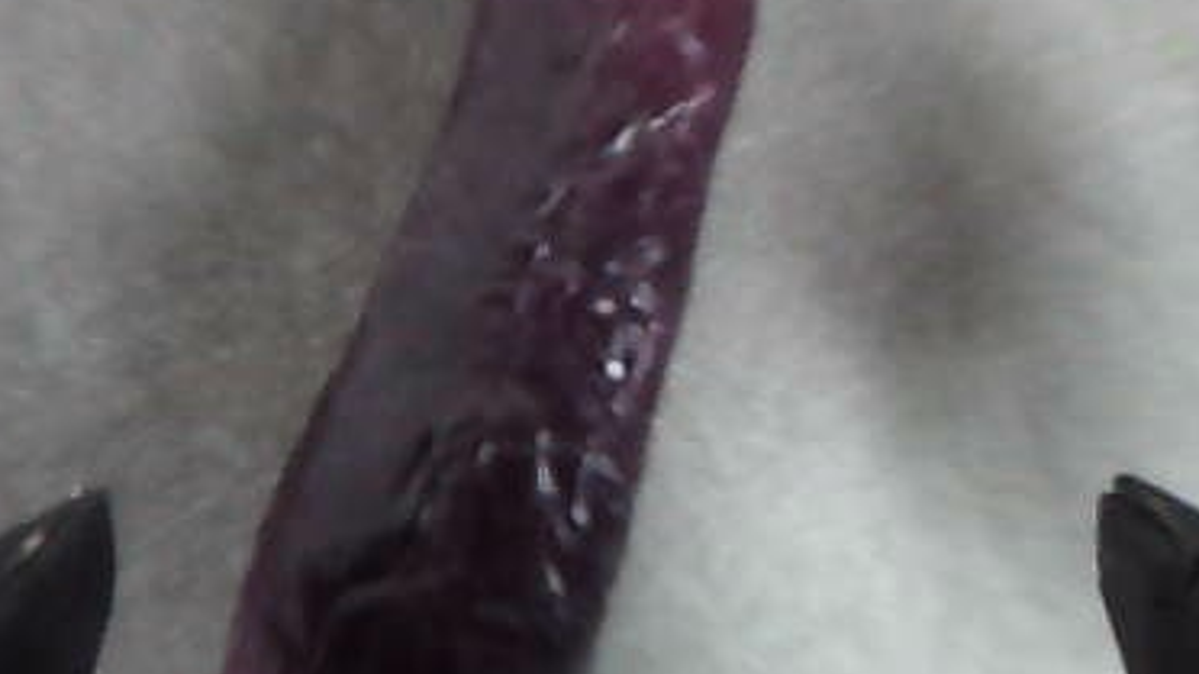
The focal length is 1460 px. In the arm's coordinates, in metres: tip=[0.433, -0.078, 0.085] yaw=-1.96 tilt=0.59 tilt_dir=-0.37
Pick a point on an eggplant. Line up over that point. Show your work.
Eggplant: at (526, 301)
Spot straight below the gripper: (616, 545)
Gap right in the picture ≈ -0.010 m
Gap up in the picture ≈ 0.027 m
Picture right, in the arm's axes = (cos(yaw), sin(yaw)) = (cos(-1.96), sin(-1.96)) = (-0.379, -0.925)
Picture up, in the arm's axes = (-sin(yaw), cos(yaw)) = (0.925, -0.379)
Move = gap right * picture right + gap up * picture up = -0.010 * (-0.379, -0.925) + 0.027 * (0.925, -0.379) = (0.029, -0.001) m
Goal = tip + move = (0.433, -0.078) + (0.029, -0.001) = (0.462, -0.079) m
Length of the move = sqrt(0.029^2 + (-0.001)^2) = 0.029 m
Lined up before moving (within 0.02 m)? 0.029 >= 0.02, so no
